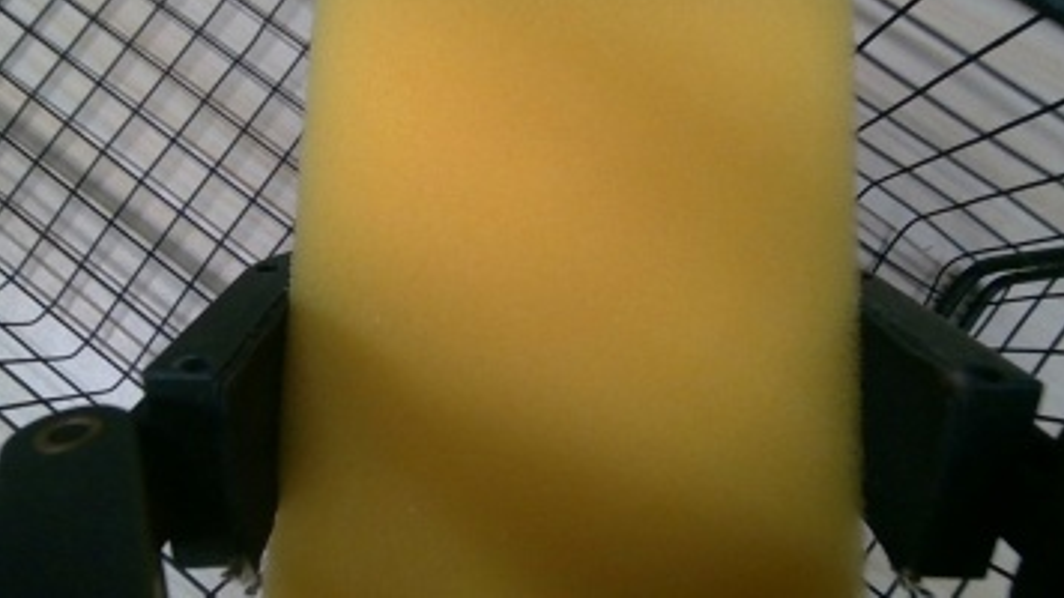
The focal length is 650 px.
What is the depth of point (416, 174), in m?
0.070
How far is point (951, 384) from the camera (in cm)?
6.0
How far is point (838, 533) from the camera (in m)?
0.069
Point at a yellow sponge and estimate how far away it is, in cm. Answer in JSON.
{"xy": [569, 432], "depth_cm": 6.9}
